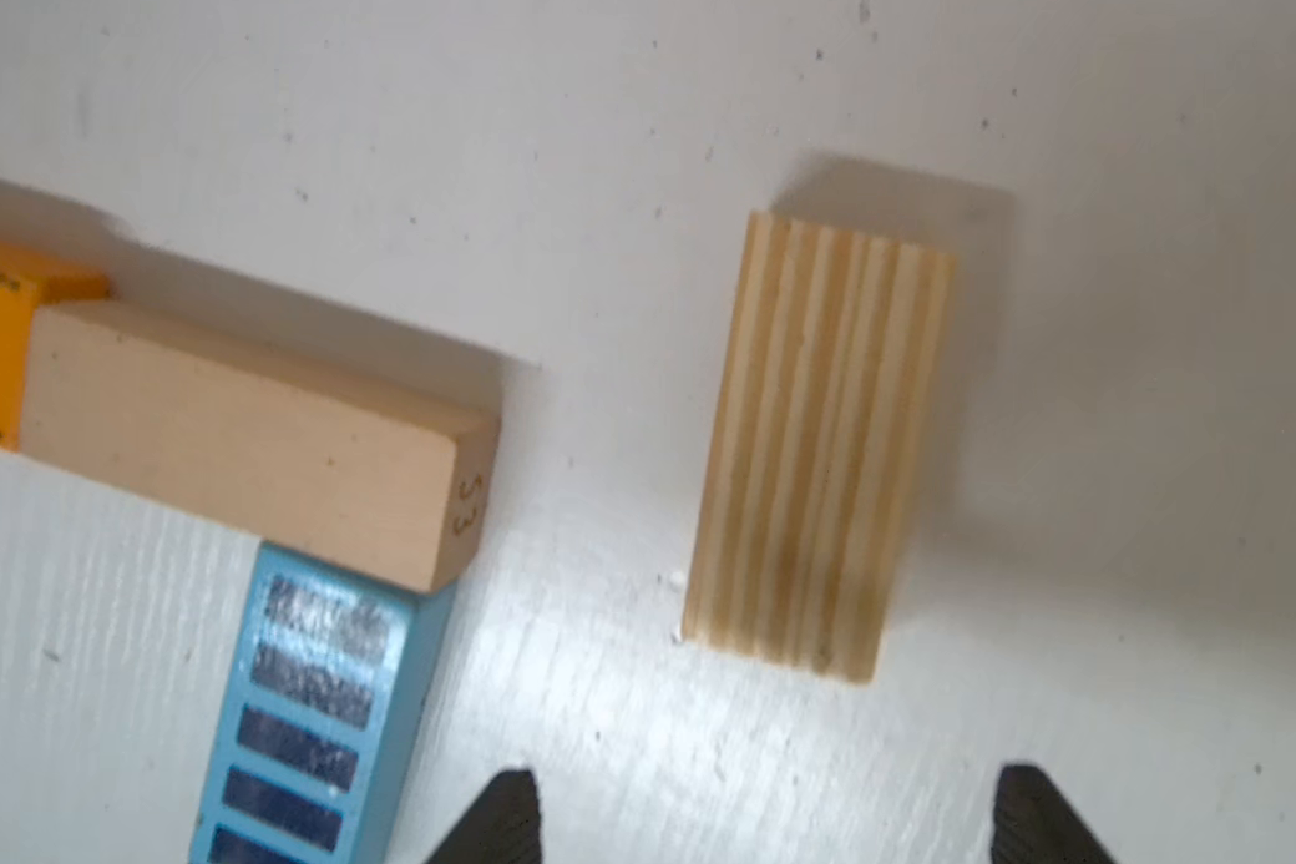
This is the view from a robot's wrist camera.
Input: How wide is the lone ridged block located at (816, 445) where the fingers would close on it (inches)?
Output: approximately 1.2 in
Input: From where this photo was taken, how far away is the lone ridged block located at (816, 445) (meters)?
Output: approximately 0.127 m
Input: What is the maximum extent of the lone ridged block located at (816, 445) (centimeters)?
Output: approximately 6.2 cm
